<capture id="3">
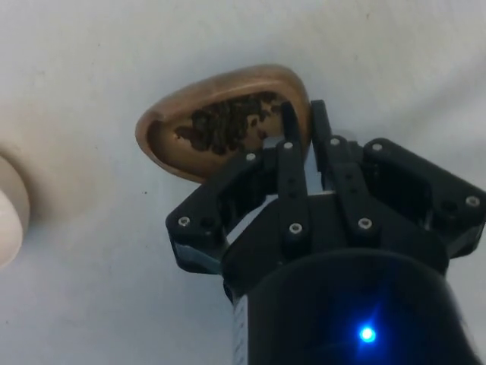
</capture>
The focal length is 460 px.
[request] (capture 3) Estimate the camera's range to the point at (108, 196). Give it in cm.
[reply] around 40 centimeters
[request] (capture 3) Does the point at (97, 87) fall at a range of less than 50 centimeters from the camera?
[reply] yes
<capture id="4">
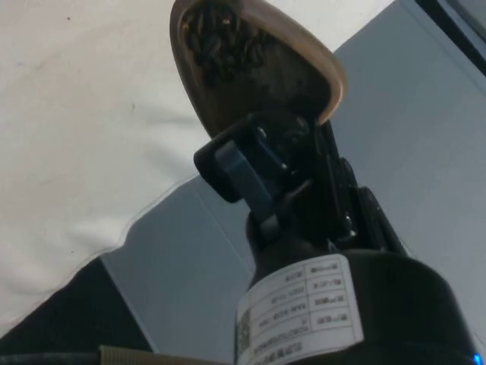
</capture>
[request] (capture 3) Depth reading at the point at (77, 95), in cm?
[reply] around 35 centimeters
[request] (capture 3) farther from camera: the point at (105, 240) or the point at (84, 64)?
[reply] the point at (105, 240)
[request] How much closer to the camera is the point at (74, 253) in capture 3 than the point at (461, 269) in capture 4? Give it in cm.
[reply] 65 centimeters
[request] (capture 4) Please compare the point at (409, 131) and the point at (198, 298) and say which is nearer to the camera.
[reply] the point at (409, 131)
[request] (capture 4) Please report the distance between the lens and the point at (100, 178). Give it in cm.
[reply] around 58 centimeters
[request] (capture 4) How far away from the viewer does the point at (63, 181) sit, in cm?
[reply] around 53 centimeters
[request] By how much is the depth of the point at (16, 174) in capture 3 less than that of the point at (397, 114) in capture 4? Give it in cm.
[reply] 69 centimeters
